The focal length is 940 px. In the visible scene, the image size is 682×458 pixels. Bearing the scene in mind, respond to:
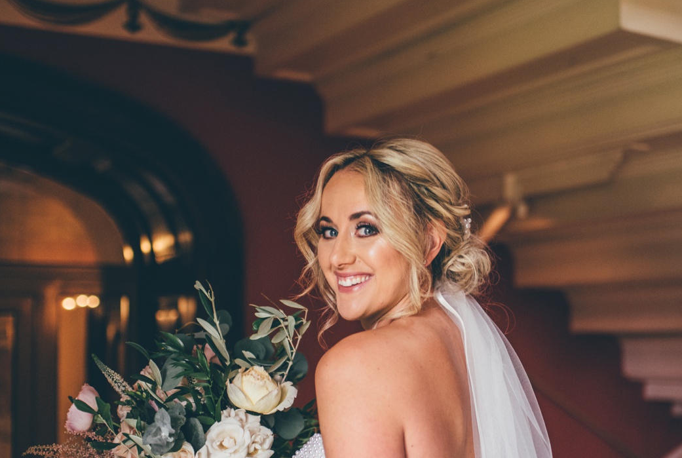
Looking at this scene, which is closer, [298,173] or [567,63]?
[567,63]

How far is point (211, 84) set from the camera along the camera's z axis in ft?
12.1

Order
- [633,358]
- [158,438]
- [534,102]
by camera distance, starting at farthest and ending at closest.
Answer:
[633,358] → [534,102] → [158,438]

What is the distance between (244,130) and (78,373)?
1211 mm

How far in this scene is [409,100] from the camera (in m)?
3.16

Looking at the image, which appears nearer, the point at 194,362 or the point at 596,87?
the point at 194,362

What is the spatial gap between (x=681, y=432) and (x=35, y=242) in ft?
10.3

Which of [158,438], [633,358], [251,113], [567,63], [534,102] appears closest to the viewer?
[158,438]

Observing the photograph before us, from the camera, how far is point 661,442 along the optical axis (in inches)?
177

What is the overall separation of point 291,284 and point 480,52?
1.32m

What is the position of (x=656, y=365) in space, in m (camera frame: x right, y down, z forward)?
(1.48, 0.64, 4.31)

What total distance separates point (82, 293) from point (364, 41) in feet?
5.37

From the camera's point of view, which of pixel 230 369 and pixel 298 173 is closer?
pixel 230 369

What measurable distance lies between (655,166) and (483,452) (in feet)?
5.81

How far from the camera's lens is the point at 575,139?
2948 millimetres

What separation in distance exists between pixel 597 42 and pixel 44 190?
2300 millimetres

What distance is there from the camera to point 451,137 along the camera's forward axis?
346 centimetres

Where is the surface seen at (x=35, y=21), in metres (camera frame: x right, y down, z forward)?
(-1.08, -0.73, 3.42)

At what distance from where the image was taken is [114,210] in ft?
12.7

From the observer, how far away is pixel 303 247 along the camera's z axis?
2.01 metres

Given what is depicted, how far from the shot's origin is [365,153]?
180cm

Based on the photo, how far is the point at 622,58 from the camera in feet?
8.60

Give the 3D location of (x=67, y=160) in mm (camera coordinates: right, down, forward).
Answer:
(-1040, -258, 3653)
